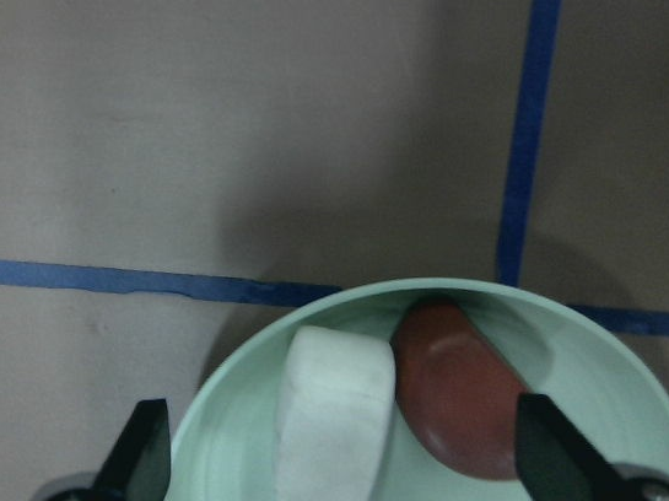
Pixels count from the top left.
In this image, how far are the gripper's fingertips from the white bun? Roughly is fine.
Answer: 2 cm
